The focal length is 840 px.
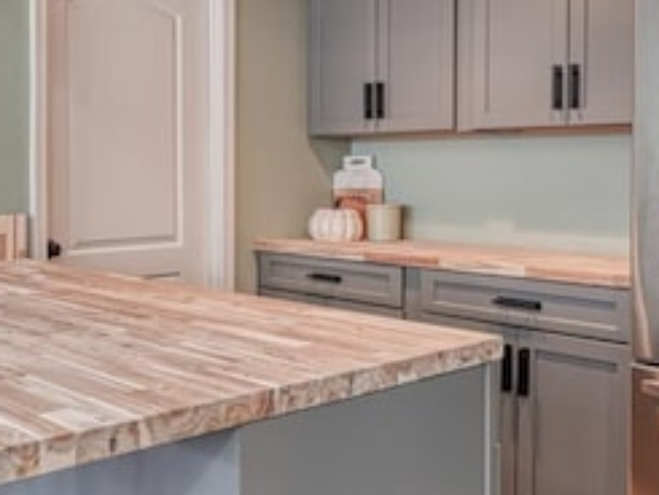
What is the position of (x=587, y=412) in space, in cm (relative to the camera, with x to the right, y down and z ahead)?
(78, 50, 277)

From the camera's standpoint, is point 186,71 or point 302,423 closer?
point 302,423

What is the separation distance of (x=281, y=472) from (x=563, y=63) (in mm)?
2257

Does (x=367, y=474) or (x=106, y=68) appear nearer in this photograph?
(x=367, y=474)

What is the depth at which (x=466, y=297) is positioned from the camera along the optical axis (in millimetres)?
3011

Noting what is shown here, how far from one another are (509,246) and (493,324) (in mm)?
633

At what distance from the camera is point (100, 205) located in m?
3.10

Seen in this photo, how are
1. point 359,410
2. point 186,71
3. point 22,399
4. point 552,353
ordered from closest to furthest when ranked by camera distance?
point 22,399 → point 359,410 → point 552,353 → point 186,71

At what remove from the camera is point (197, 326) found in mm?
1486

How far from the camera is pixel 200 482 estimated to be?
115cm

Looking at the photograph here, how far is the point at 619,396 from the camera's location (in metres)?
2.70

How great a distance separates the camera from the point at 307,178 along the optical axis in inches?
153

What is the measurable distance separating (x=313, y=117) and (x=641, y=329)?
1833 millimetres

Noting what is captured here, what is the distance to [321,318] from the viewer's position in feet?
5.21

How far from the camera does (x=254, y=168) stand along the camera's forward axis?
362 cm

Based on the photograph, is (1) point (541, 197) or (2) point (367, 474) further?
(1) point (541, 197)

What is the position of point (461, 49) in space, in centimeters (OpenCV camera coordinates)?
(49, -77, 326)

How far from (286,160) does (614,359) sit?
65.2 inches

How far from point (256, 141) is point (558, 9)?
4.34 feet

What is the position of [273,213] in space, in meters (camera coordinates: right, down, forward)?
(-0.27, -0.16, 3.73)

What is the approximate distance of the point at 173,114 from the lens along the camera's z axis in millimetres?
3317

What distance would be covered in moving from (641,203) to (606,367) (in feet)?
1.88

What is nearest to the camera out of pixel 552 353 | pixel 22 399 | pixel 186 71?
pixel 22 399
